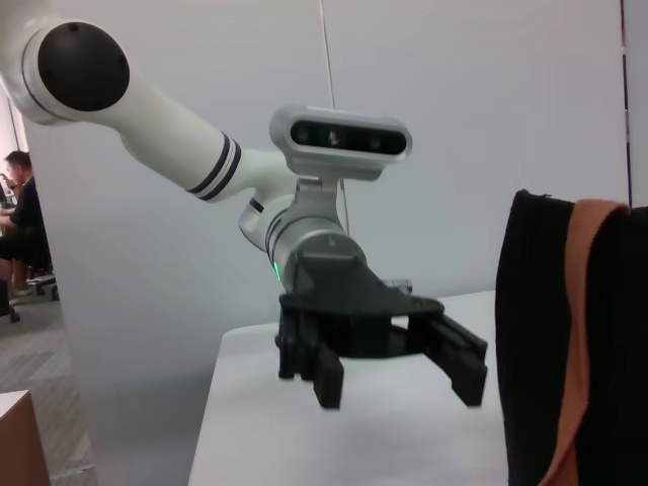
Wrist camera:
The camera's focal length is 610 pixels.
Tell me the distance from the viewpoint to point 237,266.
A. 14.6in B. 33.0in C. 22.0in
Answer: B. 33.0in
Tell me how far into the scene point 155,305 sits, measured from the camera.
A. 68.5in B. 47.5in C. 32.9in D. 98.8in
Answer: C. 32.9in
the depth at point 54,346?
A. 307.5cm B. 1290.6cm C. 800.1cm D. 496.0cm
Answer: A. 307.5cm
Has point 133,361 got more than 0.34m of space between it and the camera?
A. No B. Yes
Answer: B. Yes
